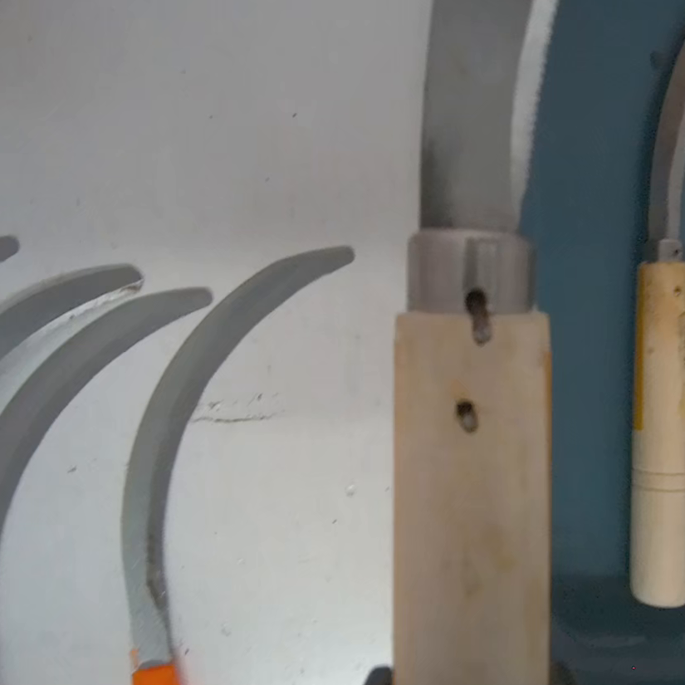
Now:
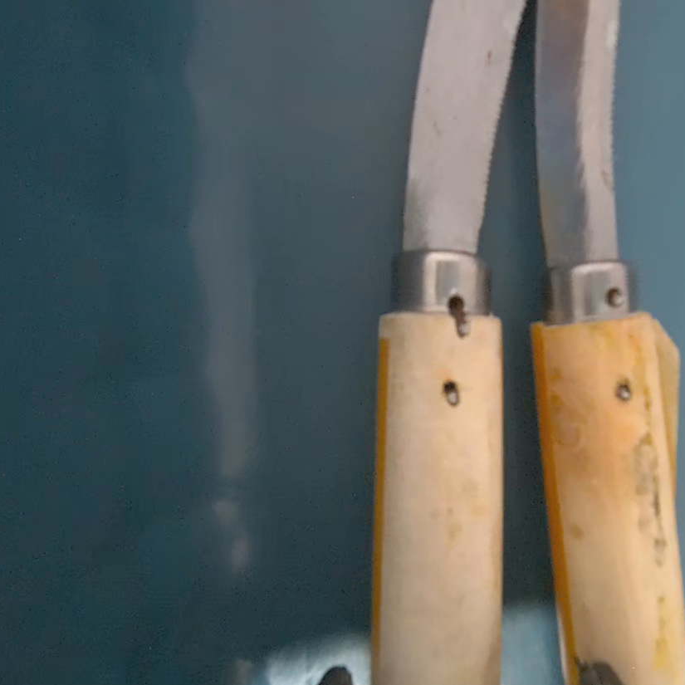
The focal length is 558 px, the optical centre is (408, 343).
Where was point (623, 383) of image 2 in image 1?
[678, 288]
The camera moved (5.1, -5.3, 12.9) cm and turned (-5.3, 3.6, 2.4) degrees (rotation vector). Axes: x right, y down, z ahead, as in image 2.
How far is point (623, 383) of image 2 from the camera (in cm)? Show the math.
Same point in image 1: (678, 288)
Lens distortion: small
Without the rotation = (678, 288) rotated by (5.3, -3.6, -2.4) degrees = (636, 227)
Shift in y = 227 − 383 = -156 px
Pixels from centre = 227 − 343 = -116 px
Depth = (focal length × move down − pixels from centre × move ahead) / shift = (558 × (-5.3) − (-116) × 12.9) / (-156) = (-2957.4 − (-1496.4)) / (-156) = -1461 / (-156) = 9.4 cm
